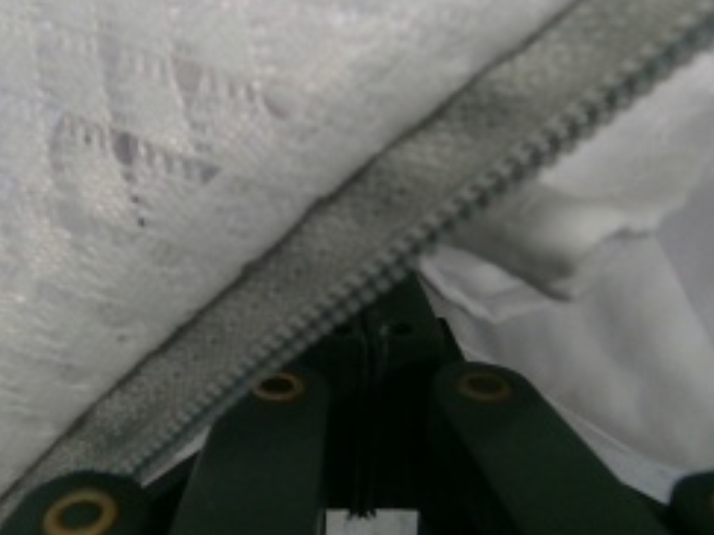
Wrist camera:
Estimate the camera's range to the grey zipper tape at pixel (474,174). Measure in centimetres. 6 centimetres
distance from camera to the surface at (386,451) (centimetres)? 8 centimetres
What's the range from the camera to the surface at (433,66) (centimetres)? 6 centimetres
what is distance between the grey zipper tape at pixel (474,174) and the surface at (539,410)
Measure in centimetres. 3 centimetres
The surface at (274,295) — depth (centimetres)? 6 centimetres
